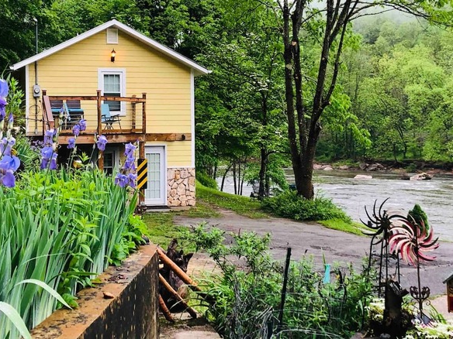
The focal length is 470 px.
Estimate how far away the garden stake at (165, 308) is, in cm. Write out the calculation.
Opposite edges: (158, 295), (174, 322)
Real size ≈ 25.3 cm
Apparent size = √((174 - 158)² + (322 - 295)²) = 31 px
Depth = focal length · real size / apparent size = 470 · 25.3 / 31 = 383.6 cm
